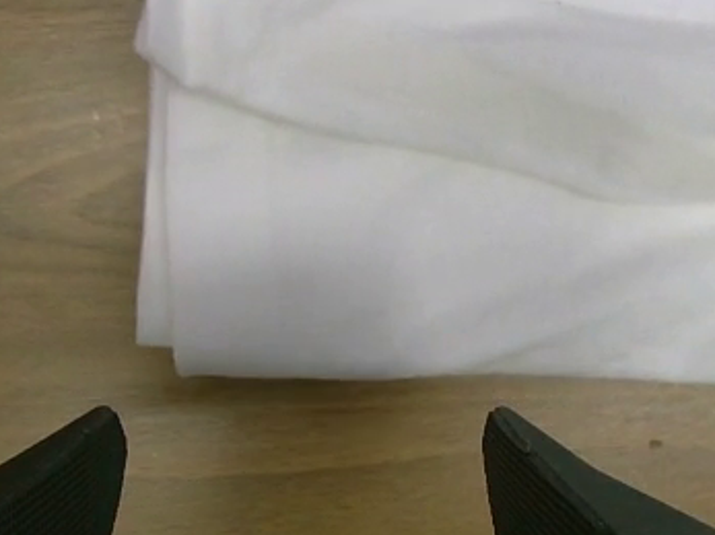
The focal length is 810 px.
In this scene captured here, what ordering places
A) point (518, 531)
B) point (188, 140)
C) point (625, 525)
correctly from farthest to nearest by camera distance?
point (188, 140), point (518, 531), point (625, 525)

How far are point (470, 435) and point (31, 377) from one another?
4.14 inches

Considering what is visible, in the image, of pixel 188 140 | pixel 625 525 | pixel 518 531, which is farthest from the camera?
pixel 188 140

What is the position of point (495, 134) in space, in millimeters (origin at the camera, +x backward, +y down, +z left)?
(-179, -29, -30)

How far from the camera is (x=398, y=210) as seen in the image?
181 millimetres

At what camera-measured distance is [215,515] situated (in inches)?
7.62

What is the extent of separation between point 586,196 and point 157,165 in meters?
0.095

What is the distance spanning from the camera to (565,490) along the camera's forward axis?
10.0 centimetres

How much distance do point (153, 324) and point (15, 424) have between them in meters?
0.043

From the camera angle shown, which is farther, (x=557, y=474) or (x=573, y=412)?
(x=573, y=412)

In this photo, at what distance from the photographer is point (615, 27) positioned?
17.7 centimetres

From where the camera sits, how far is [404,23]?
175mm

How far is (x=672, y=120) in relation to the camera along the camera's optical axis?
0.594ft

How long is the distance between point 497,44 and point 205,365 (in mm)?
96

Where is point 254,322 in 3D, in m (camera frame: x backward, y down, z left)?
(-0.182, 0.013, 0.023)

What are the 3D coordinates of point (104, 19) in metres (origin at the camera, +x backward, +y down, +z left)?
(-0.174, -0.053, 0.054)

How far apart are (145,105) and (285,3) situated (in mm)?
37

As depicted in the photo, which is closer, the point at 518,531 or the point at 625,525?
the point at 625,525

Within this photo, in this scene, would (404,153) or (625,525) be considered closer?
(625,525)

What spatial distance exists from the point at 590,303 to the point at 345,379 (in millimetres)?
59

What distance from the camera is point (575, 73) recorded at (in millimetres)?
178

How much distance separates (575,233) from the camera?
184 mm

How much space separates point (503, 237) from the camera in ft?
0.601
